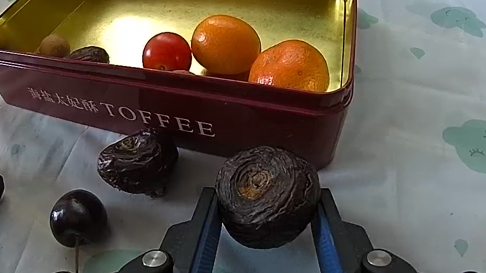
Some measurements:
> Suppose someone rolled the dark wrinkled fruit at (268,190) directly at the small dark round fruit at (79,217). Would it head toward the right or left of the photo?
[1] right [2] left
[2]
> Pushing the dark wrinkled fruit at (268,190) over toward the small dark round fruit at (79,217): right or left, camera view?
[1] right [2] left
[2]
